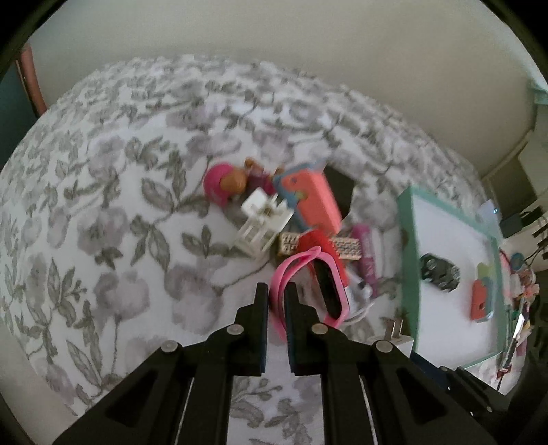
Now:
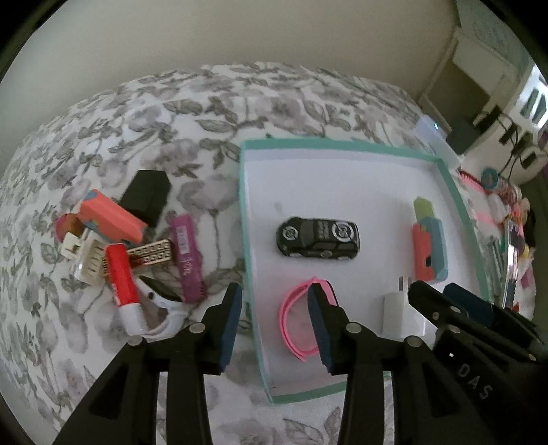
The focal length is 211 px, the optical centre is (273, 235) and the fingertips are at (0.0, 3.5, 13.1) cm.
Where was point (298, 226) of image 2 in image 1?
[435, 262]
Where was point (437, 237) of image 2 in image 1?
[490, 291]
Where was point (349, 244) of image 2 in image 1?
[456, 282]
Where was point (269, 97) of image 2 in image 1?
[406, 147]
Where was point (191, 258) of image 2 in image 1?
[373, 263]
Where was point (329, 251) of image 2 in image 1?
[445, 283]
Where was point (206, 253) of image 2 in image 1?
[377, 261]
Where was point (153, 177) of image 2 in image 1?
[341, 179]
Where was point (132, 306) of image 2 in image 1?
[349, 290]
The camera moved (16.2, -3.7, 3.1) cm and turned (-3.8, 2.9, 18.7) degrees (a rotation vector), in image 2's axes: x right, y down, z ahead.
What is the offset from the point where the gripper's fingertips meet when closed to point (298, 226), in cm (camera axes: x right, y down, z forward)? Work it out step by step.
Match in image 1: (435, 262)
Lens distortion: too large to triangulate
Depth by eye ≈ 17.5 cm
Right of the camera = (x - centre x) · depth / focal length = (298 - 273) · 17.5 / 211 = 2.1 cm
Down from the camera = (y - centre y) · depth / focal length = (226 - 235) · 17.5 / 211 = -0.7 cm
From the fingertips = (right, down, depth) - fingertips = (2.1, -0.7, 17.5) - (0.0, 3.5, 13.1) = (2.1, -4.2, 4.4) cm
Would closing now pinch that exact spot? no
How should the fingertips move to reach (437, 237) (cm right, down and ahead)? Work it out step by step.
Match in image 1: (490, 291)
Lens distortion: too large to triangulate
Depth by eye ≈ 16.2 cm
Right of the camera ≈ 16.3 cm
Down from the camera ≈ 0.2 cm
From the fingertips = (right, down, depth) - fingertips = (16.3, 0.2, 16.2) - (0.0, 3.5, 13.1) = (16.3, -3.3, 3.1) cm
Would closing now pinch that exact spot? no
